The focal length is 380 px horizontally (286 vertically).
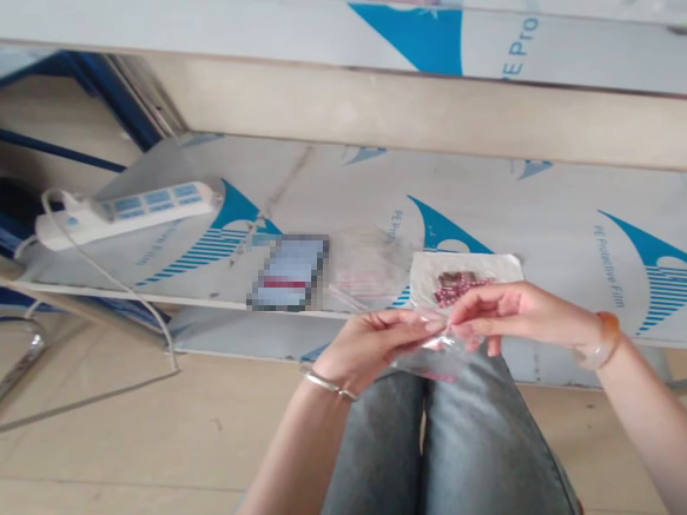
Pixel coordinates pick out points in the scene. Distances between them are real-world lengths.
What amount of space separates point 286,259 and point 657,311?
1.790ft

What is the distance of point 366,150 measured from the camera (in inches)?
30.85

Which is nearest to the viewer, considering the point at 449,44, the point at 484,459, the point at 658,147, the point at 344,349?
the point at 449,44

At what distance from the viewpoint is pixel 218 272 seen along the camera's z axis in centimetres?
60.0

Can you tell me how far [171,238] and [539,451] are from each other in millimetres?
625

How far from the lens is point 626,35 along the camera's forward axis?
121mm

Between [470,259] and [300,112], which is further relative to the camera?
[300,112]

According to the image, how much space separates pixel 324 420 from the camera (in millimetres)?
311

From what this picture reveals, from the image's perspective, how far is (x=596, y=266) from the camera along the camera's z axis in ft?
1.721

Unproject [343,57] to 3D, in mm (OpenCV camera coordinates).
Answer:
(0, -120, 163)

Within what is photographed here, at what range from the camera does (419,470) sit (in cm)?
42.7

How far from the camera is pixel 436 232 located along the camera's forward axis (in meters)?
0.607

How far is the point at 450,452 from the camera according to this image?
0.410 m

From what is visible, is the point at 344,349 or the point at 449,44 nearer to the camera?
the point at 449,44

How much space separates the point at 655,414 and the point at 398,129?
2.373 feet

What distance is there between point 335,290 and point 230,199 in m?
0.313

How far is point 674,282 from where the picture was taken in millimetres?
484

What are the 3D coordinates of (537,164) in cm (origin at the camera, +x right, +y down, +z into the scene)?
(39.9, -25.6, 69.7)

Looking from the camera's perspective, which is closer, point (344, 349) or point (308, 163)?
point (344, 349)

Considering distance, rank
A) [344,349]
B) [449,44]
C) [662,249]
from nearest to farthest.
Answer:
[449,44], [344,349], [662,249]

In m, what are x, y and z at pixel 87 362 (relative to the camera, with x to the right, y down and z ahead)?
(-0.596, 0.331, 1.089)

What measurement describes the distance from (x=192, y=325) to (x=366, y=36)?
954mm

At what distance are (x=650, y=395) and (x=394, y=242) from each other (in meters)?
0.413
